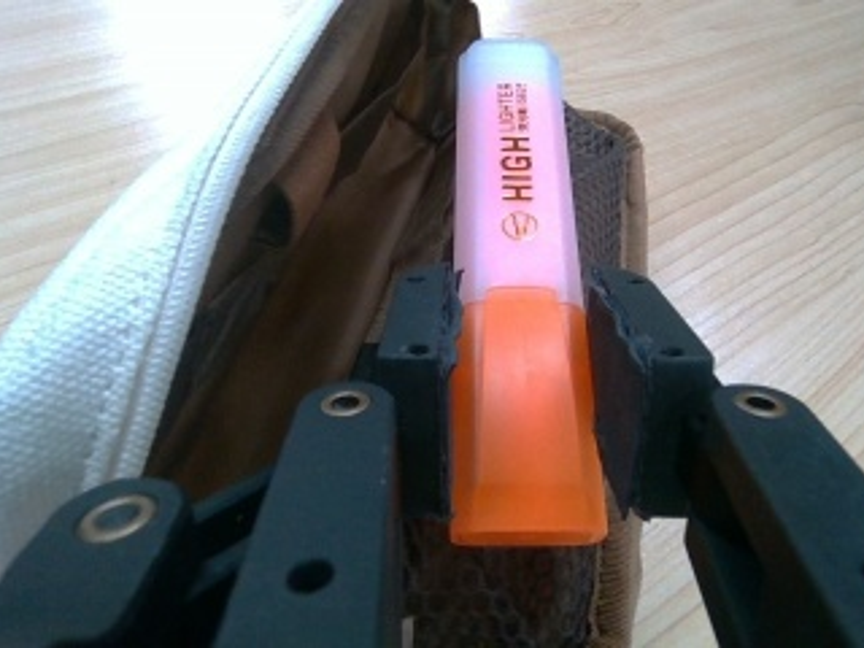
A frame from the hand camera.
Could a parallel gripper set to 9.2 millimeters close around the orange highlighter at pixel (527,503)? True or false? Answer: false
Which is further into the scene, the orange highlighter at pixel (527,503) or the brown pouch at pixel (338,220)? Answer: My answer is the brown pouch.
